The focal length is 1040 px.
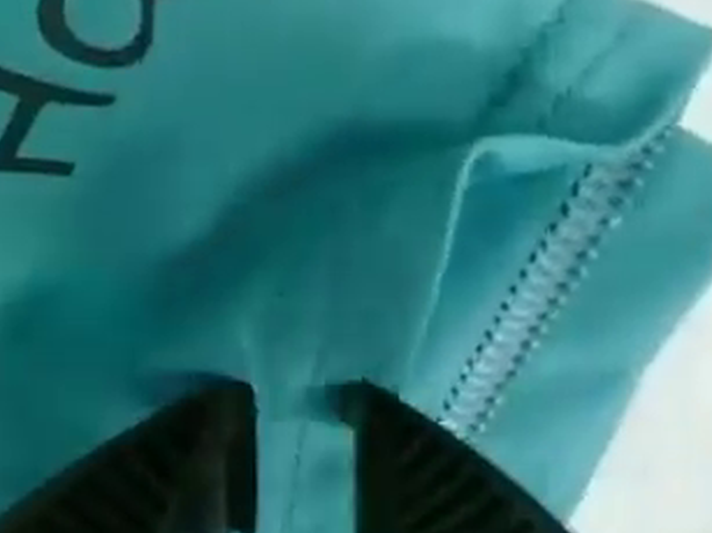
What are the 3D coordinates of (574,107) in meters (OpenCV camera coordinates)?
(0.027, -0.020, 0.131)

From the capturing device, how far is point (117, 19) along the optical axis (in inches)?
5.08

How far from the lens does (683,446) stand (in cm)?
17.0

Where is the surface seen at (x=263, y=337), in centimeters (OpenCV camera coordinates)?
(-1.2, 0.9, 13.3)

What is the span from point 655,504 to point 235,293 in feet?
0.274

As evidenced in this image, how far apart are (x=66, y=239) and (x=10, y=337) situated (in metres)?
0.014

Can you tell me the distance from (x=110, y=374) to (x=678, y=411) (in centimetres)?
9.0

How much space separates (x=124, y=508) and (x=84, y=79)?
55 mm

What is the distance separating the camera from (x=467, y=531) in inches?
4.05

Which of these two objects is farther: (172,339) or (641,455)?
(641,455)

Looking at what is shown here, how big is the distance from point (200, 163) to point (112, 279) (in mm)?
19

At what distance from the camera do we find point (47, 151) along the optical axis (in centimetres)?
13.0

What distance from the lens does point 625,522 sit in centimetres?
17.4

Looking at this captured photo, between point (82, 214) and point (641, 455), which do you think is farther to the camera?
point (641, 455)

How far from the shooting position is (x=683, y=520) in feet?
0.571

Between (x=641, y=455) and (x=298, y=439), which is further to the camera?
(x=641, y=455)

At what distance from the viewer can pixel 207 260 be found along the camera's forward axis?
133mm

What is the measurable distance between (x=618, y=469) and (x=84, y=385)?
0.288ft

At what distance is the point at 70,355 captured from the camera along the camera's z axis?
13.3 cm

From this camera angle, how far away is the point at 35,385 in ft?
0.437

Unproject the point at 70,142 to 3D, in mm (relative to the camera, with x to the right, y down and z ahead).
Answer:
(-36, -16, 130)
